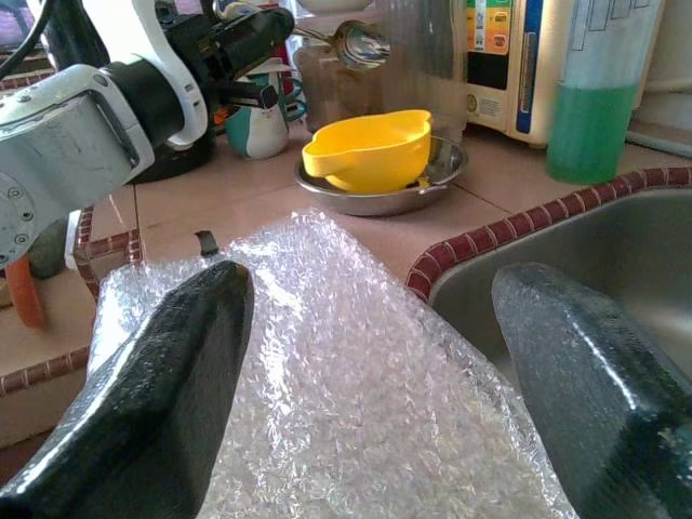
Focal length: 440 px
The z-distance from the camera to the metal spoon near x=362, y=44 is 18 inches.
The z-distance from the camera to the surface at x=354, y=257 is 12 inches.
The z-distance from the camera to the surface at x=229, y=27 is 11 inches.
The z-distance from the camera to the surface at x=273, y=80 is 19 inches.
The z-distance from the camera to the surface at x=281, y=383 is 8 inches.
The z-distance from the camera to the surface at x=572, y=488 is 3 inches.
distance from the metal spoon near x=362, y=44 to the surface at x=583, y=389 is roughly 18 inches
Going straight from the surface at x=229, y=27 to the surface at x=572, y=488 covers 11 inches.
